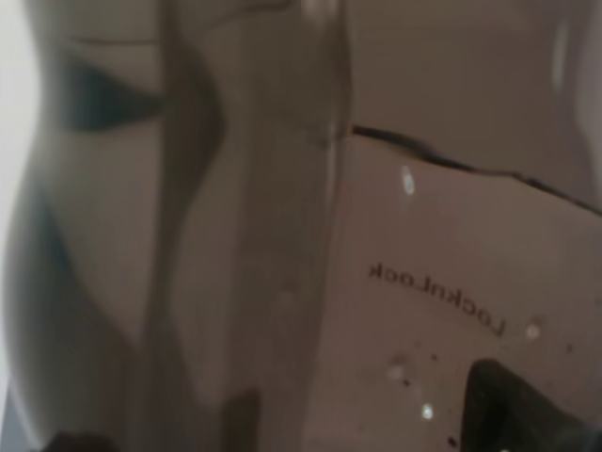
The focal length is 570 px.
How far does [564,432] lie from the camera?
87 mm

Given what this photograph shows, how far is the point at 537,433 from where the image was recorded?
0.286 ft

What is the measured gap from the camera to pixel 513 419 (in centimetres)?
9.3

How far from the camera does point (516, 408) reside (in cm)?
9.4
